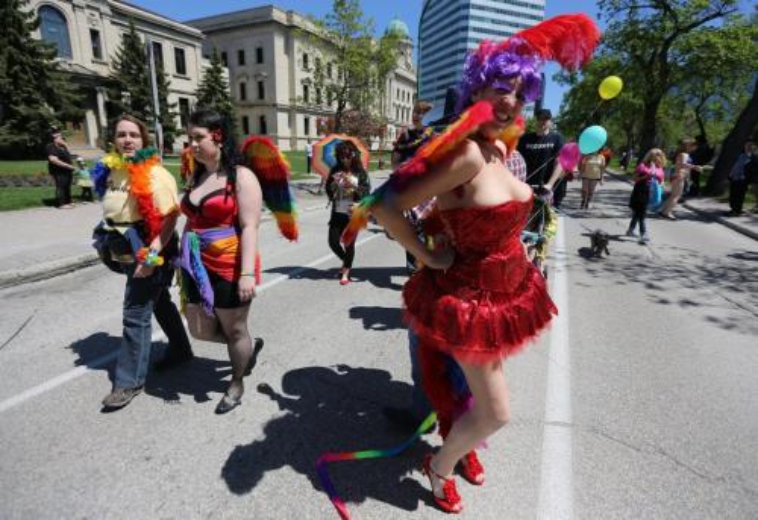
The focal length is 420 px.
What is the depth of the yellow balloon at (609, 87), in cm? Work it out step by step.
Endpoints: (598, 87), (623, 87)
Physical size ≈ 21.3 cm
Size in the image = 623 - 598 = 25 px
Distance from the camera = focal length * physical size / size in the image = 420 * 21.3 / 25 = 357.8 cm
